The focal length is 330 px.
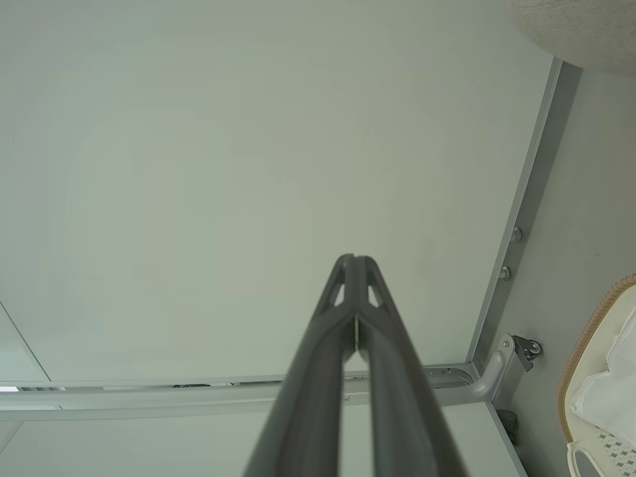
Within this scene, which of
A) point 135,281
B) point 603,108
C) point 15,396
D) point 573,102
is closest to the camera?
point 603,108

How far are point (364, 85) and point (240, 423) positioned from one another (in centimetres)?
79.1

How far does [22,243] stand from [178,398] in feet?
1.638

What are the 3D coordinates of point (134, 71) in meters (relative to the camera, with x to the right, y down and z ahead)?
(-0.297, -0.271, 0.543)

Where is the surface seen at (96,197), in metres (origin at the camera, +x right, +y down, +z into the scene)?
(-0.418, -0.078, 0.641)

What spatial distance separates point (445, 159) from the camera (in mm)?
617

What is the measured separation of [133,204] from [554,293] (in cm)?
86.7

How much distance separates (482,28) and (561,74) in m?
0.228

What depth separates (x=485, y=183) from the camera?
0.639 metres

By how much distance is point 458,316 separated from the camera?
81.3 centimetres

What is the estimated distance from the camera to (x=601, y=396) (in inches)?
15.85

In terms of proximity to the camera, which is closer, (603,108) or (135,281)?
(603,108)

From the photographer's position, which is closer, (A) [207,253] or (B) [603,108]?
(B) [603,108]

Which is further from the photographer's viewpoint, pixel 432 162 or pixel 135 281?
pixel 135 281

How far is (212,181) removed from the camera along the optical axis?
63.3 centimetres

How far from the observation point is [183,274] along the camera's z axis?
730mm

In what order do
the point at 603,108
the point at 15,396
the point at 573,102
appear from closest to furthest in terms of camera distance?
the point at 603,108, the point at 573,102, the point at 15,396

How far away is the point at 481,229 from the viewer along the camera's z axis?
2.270 ft

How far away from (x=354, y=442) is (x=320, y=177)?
57.9 cm

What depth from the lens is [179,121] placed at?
58.1 centimetres

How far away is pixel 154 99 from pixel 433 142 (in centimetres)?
50.0

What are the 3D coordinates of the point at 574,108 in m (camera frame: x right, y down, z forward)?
(0.489, -0.248, 0.569)

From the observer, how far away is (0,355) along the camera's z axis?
0.827 meters
